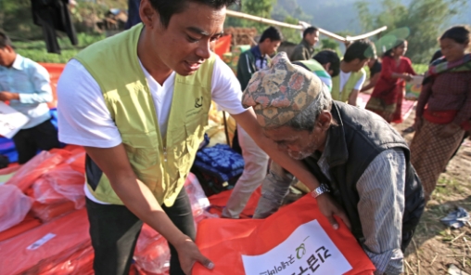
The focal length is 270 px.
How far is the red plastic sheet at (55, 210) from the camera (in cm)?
229.7
